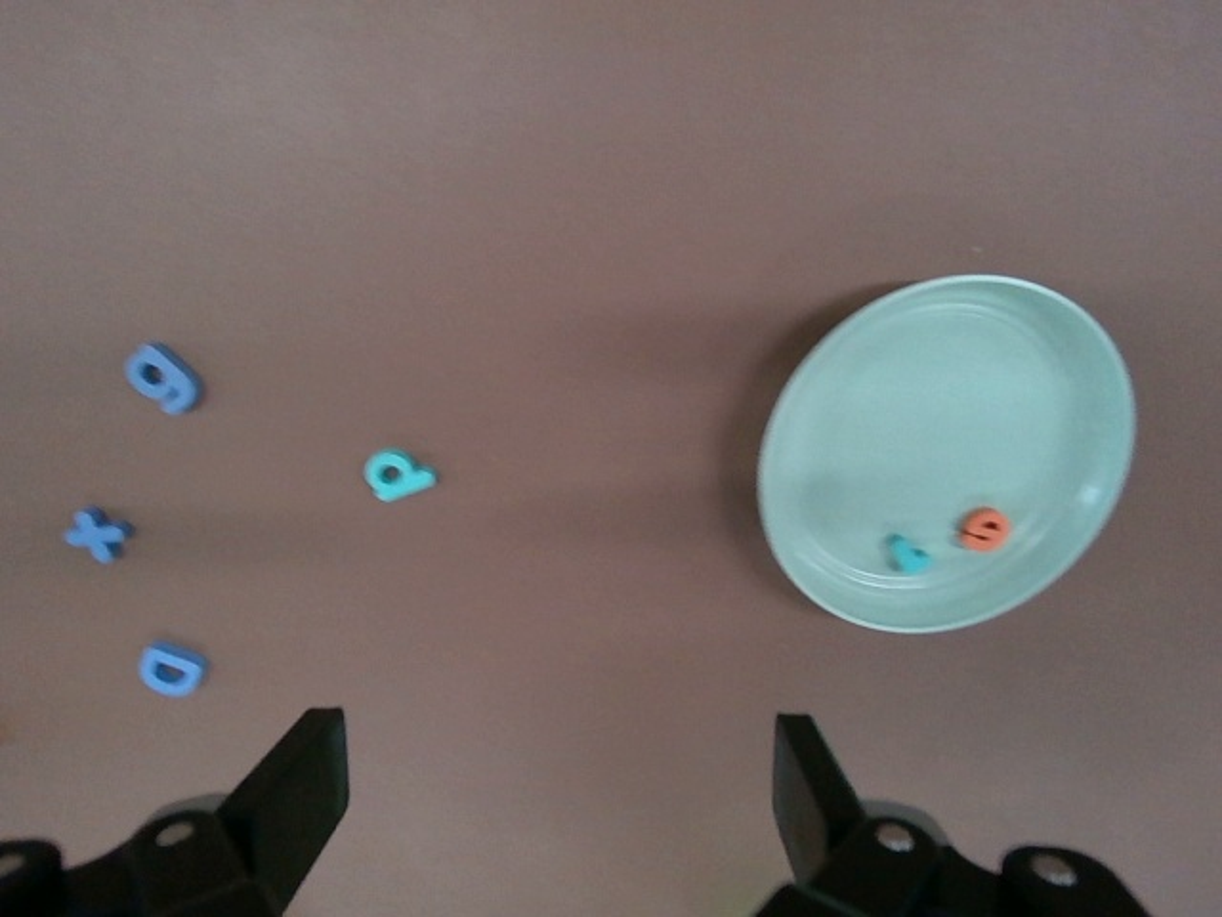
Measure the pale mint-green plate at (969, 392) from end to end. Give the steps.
Actual span ≈ 19.7 cm
Edges: (806, 594), (1085, 314)
Span in the image = √((1085 - 806)² + (594 - 314)²) = 395 px
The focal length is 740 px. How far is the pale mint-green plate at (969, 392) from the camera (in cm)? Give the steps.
Depth = focal length × actual span / span in the image = 740 × 19.7 / 395 = 36.9 cm
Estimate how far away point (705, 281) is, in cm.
36.8
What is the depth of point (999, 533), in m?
0.416
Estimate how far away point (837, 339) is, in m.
0.369
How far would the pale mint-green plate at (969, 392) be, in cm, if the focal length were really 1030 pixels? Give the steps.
Depth = focal length × actual span / span in the image = 1030 × 19.7 / 395 = 51.4 cm
